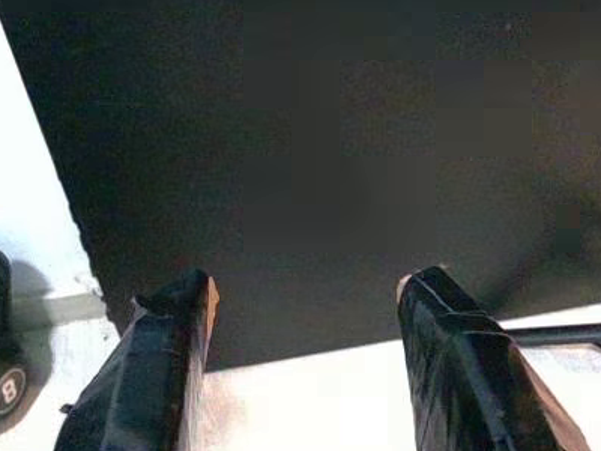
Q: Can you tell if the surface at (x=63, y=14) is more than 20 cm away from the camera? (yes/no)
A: Yes
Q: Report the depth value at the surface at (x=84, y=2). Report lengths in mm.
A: Roughly 437 mm.
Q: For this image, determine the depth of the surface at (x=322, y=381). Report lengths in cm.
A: Somewhere near 86 cm.
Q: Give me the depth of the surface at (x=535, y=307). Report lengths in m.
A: 0.92 m.
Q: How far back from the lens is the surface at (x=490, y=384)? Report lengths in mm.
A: It's about 74 mm away.
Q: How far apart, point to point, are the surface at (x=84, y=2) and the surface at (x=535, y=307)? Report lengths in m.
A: Roughly 0.75 m.
